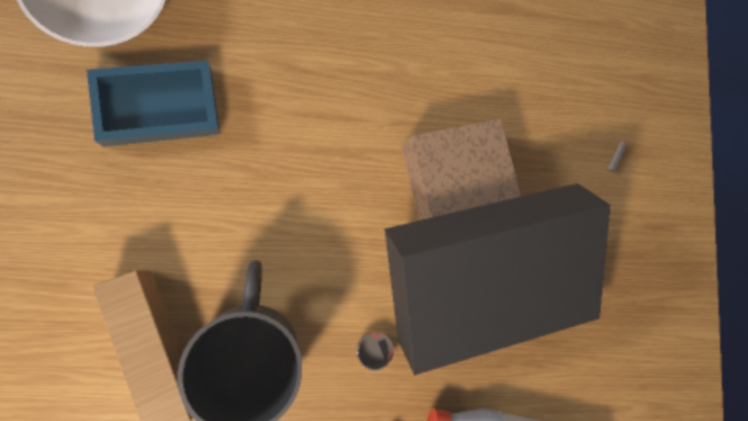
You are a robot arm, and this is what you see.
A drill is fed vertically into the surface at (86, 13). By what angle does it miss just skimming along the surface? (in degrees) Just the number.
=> 90
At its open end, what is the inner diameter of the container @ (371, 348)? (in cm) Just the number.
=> 3.0
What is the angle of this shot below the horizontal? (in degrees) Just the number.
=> 79
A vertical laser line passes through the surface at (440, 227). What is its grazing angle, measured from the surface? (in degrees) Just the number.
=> 32
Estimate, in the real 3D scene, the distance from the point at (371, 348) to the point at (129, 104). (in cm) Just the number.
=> 29.3
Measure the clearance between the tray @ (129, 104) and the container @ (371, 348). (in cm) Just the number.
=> 21.4
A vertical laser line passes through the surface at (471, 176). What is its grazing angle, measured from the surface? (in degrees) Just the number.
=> 90
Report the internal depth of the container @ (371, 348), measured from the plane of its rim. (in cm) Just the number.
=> 1.3
